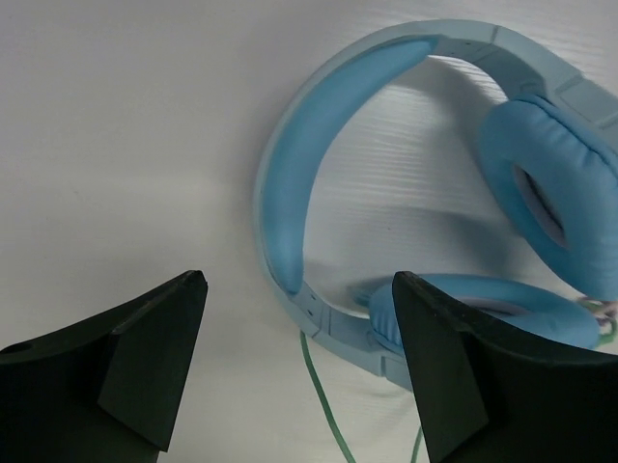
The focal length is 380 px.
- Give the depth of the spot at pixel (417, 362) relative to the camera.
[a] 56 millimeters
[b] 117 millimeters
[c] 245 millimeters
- b
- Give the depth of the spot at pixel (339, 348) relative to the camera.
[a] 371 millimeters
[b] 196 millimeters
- b
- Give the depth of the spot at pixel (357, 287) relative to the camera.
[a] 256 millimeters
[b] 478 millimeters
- a
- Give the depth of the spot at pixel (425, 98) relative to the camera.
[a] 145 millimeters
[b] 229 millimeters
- b
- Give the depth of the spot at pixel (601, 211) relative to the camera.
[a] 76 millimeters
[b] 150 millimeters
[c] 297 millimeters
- b
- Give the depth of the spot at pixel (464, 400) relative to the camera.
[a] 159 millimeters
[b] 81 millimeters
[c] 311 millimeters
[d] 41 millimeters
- b
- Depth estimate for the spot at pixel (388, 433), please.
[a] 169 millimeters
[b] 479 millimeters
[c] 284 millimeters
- c
